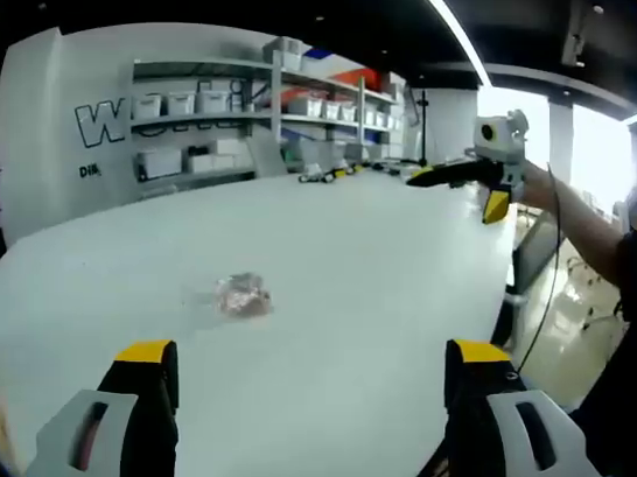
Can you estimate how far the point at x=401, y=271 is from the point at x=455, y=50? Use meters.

Approx. 4.649 meters

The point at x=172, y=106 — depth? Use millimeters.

Approx. 1673 millimeters

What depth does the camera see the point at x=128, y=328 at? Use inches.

Approx. 8.9 inches

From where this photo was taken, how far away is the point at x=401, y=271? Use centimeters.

Approx. 39.0 centimeters

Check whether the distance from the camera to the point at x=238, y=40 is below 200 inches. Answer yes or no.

Yes

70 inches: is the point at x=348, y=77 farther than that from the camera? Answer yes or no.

Yes

